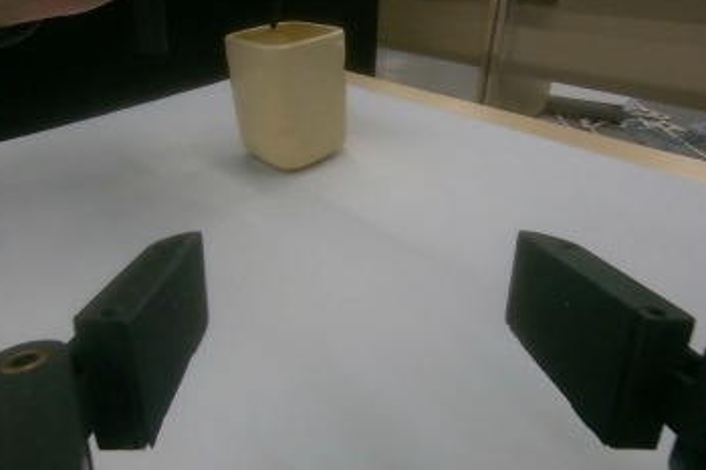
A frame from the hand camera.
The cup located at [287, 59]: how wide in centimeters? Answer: 9.8
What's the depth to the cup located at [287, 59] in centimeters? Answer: 33.9
